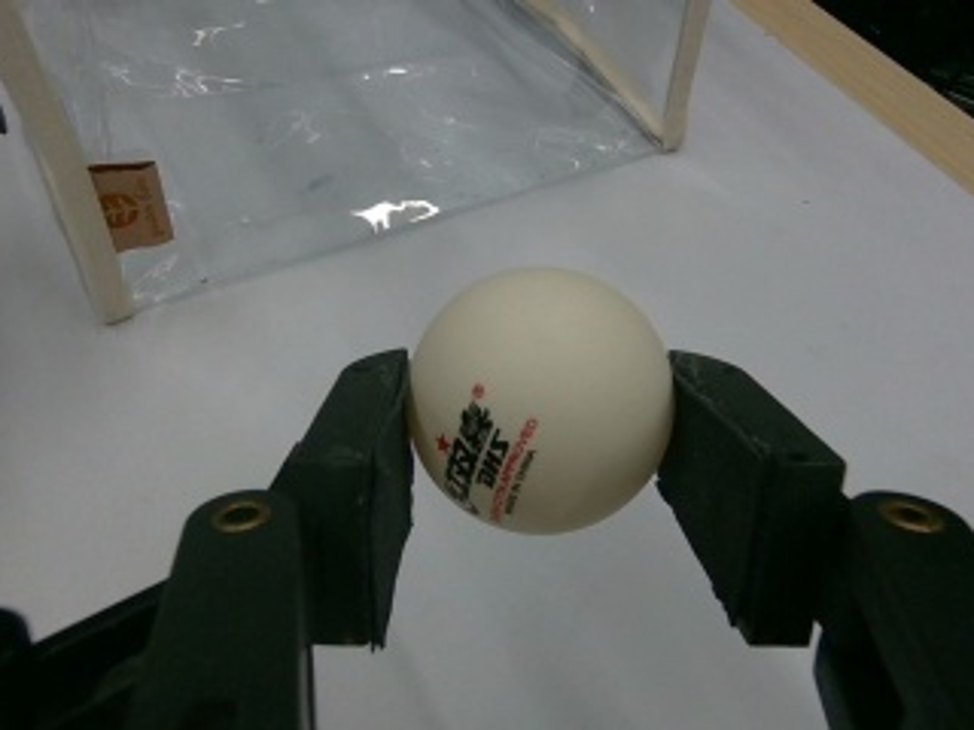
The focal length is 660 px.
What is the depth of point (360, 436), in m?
0.074
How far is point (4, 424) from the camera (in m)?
0.197
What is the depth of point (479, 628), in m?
0.181
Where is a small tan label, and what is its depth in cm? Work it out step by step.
Location: (126, 180)
Edges: (103, 210), (162, 195)
Span in pixels = √((162 - 103)² + (210 - 195)²) = 61 px
Real span ≈ 1.7 cm
Distance = focal length · real span / span in pixels = 660 · 1.7 / 61 = 18.4 cm
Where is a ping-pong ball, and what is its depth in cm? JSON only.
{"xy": [540, 403], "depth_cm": 7.0}
